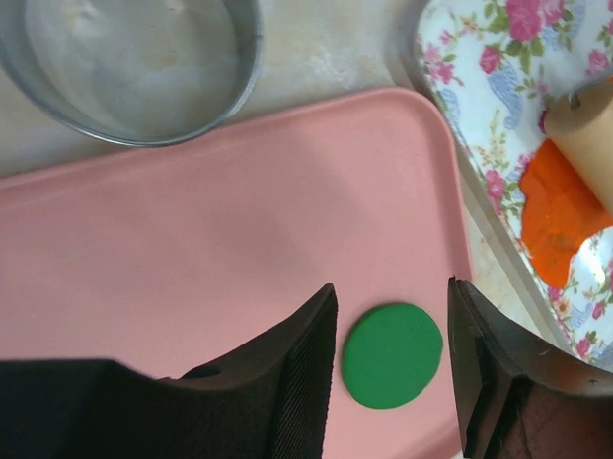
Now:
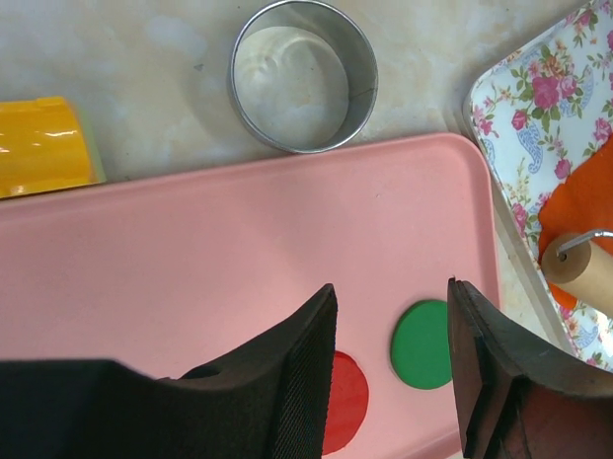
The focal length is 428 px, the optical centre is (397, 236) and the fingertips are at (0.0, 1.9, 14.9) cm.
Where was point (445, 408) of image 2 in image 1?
[413, 425]
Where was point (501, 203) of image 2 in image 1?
[470, 174]
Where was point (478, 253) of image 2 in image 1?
[444, 240]
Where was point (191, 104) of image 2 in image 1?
out of view
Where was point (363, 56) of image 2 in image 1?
out of view
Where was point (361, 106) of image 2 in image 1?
[249, 60]
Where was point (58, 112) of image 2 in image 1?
out of view
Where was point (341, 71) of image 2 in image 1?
[219, 10]
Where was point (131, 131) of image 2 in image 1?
out of view
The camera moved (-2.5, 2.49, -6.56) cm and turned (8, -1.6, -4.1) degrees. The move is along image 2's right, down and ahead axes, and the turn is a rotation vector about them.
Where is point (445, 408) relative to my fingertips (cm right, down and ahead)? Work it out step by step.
Match in image 1: (413, 425)
Lens distortion: small
With the camera's turn undone = (413, 425) rotated by (-8, 1.6, 4.1) degrees = (410, 503)
Parallax in y = 503 − 408 = 95 px
Pixels from centre = 503 − 236 = 267 px
Depth = (focal length × move down − pixels from centre × move ahead) / parallax = (428 × 2.49 − 267 × (-6.56)) / 95 = (1065.72 − (-1751.52)) / 95 = 2817.24 / 95 = 29.7 cm
Right of the camera = (x − centre x) × depth / focal length = (445 − 397) × 29.7 / 428 = 3.3 cm
Down from the camera = (y − centre y) × depth / focal length = (408 − 236) × 29.7 / 428 = 11.9 cm
From the fingertips = (right, down, depth) − fingertips = (3.3, 11.9, 29.7) − (0.0, 1.9, 14.9) = (3.3, 10.0, 14.8) cm
Is that point where the fingertips would close? no
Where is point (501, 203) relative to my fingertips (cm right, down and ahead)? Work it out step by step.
Match in image 1: (470, 174)
Lens distortion: small
With the camera's turn undone = (470, 174) rotated by (-8, 1.6, 4.1) degrees = (484, 240)
Parallax in y = 240 − 203 = 37 px
Pixels from centre = 240 − 236 = 4 px
Depth = (focal length × move down − pixels from centre × move ahead) / parallax = (428 × 2.49 − 4 × (-6.56)) / 37 = (1065.72 − (-26.24)) / 37 = 1091.96 / 37 = 29.5 cm
Right of the camera = (x − centre x) × depth / focal length = (501 − 397) × 29.5 / 428 = 7.2 cm
Down from the camera = (y − centre y) × depth / focal length = (203 − 236) × 29.5 / 428 = -2.3 cm
From the fingertips = (right, down, depth) − fingertips = (7.2, -2.3, 29.5) − (0.0, 1.9, 14.9) = (7.2, -4.2, 14.6) cm
Is that point where the fingertips would close? no
